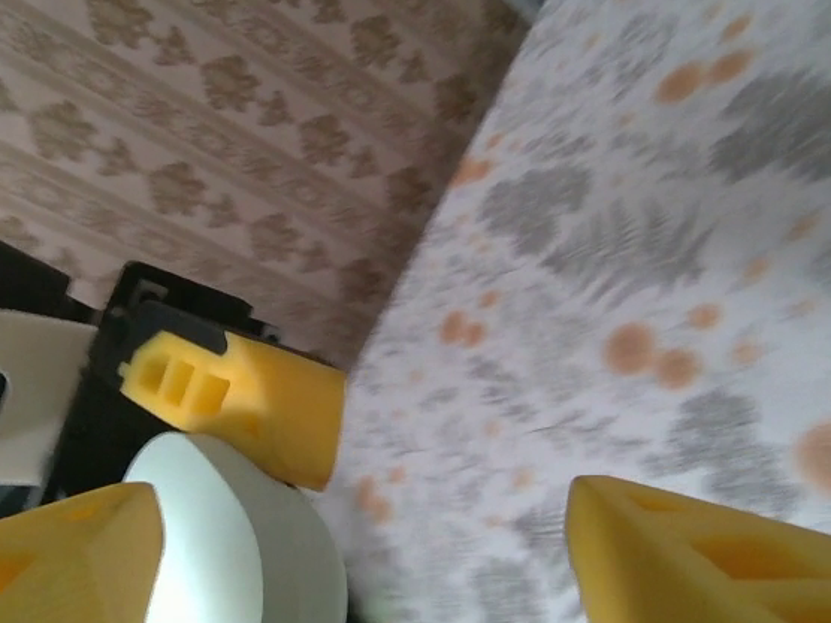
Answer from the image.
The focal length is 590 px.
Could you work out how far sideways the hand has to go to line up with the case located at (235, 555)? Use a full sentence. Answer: The sideways correction needed to align the end effector with the case located at (235, 555) is 2.2 cm left.
